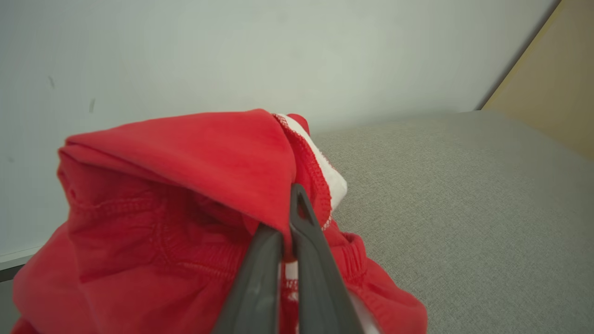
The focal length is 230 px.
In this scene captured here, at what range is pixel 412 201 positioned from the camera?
0.244m

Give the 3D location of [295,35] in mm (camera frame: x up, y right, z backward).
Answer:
(229, -3, -350)

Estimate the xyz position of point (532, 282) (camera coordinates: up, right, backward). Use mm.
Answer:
(-85, 202, -185)

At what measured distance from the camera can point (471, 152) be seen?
0.346 m

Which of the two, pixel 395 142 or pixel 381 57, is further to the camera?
pixel 381 57

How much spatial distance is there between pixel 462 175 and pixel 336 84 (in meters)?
0.276

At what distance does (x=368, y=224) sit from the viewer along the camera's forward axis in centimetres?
21.1

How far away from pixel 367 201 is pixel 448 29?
0.469 m

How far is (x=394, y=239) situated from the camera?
203 mm

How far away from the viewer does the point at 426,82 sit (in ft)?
1.787

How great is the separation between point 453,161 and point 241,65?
34.3 centimetres

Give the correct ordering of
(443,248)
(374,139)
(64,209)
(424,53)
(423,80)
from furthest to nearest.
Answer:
(423,80)
(424,53)
(64,209)
(374,139)
(443,248)

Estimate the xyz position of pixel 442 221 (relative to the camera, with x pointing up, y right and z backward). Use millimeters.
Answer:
(-38, 146, -228)

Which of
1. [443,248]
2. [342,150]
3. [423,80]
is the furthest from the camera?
[423,80]

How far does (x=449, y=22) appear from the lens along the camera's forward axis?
17.57 inches

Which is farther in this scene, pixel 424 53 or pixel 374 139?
pixel 424 53

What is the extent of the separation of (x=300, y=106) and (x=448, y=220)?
324mm

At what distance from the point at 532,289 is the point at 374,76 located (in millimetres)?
427

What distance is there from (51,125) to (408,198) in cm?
46.5

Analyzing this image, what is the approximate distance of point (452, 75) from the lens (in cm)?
56.1

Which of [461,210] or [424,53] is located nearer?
[461,210]

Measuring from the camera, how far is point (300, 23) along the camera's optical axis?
13.40 inches

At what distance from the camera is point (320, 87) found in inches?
17.19
